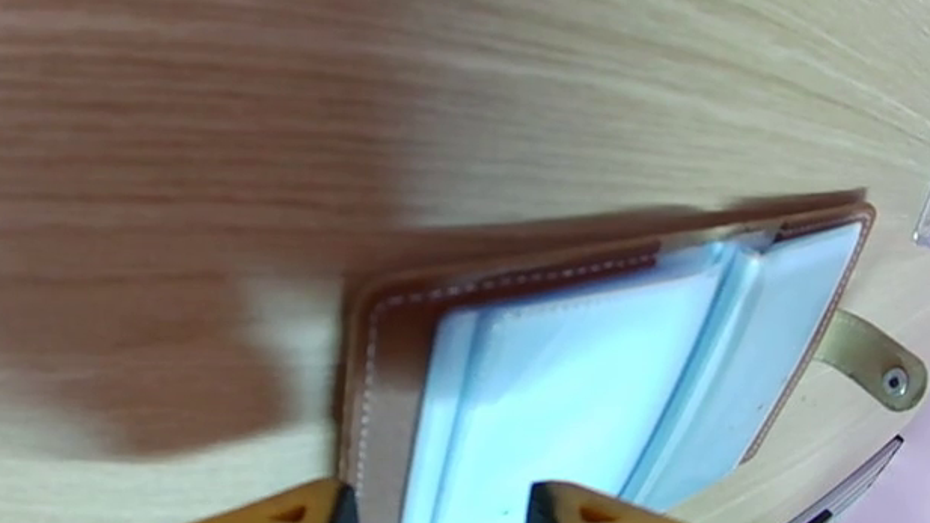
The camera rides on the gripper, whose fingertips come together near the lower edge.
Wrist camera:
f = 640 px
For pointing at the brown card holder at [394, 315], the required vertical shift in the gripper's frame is up.
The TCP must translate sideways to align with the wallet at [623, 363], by 3.5 cm to the right.
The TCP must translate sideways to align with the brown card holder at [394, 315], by 0.8 cm to the left.
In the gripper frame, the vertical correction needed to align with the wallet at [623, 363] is 0.3 cm up.
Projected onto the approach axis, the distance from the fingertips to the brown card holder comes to 1.5 cm.
